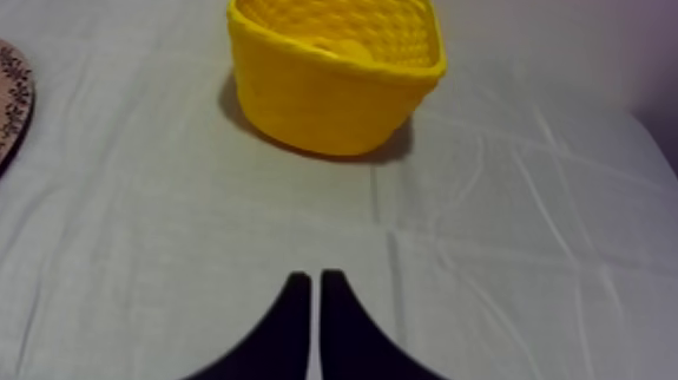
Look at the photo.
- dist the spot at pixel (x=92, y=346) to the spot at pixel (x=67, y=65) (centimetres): 29.4
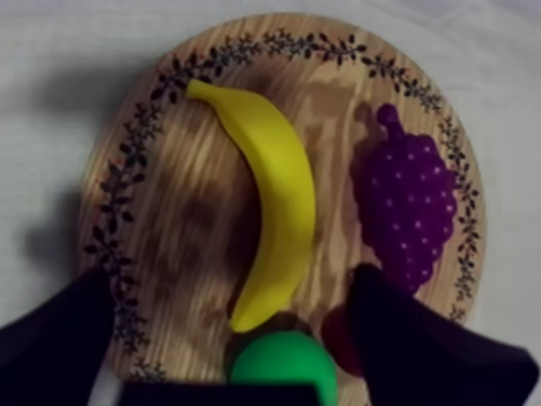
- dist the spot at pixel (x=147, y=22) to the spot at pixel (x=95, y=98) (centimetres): 5.7
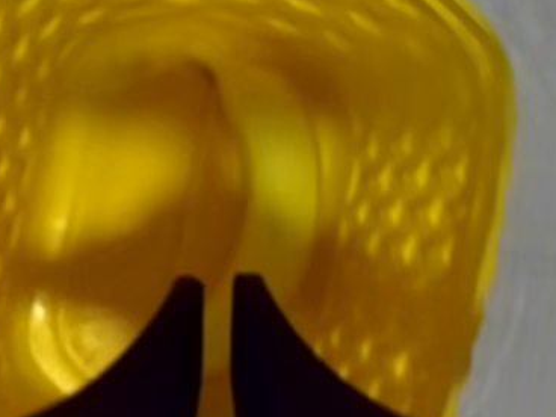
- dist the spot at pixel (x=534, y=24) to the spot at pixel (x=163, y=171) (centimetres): 22.6
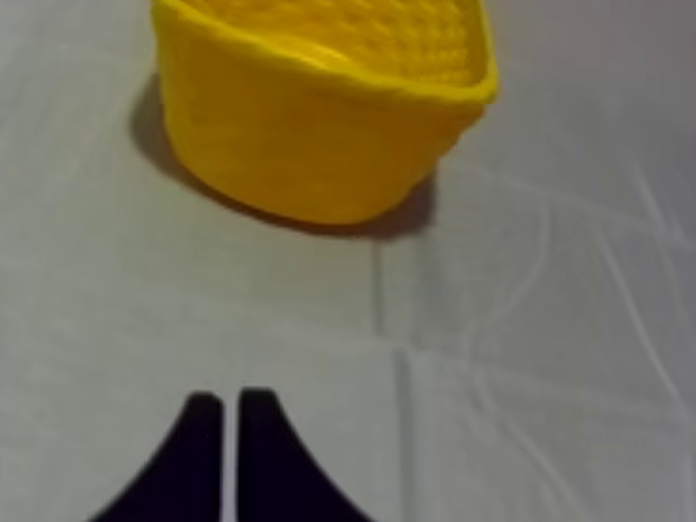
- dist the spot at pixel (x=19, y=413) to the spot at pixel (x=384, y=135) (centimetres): 20.4
